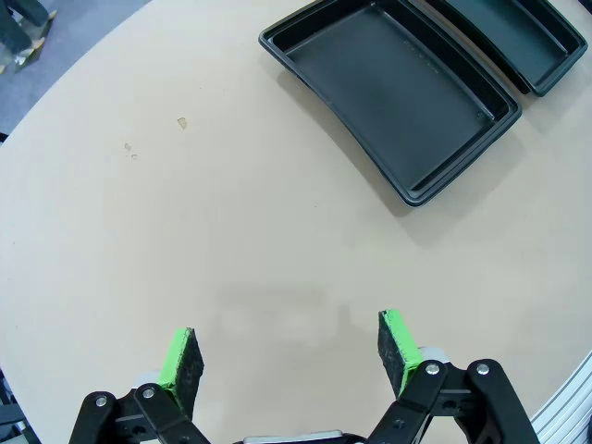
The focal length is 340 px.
<question>What's the camera's distance to the table @ (138, 241)? I need it in mm.</question>
<answer>265</answer>
<question>depth from camera for point (272, 99)
I need it in mm.</question>
<answer>272</answer>
<question>Who's closer to the camera, point (553, 32) or point (566, 362)?</question>
<answer>point (566, 362)</answer>
<question>Point (237, 243): less than 500 millimetres from camera? Return a boolean.</question>
<answer>true</answer>
<question>At what distance from the camera does point (84, 229) appear? I need it in mm.</question>
<answer>272</answer>
<question>Where along the depth axis is point (254, 161), counting from the camera? I need it in mm.</question>
<answer>265</answer>
<question>From this vantage point, how far off is point (525, 60)? I need it in mm.</question>
<answer>255</answer>
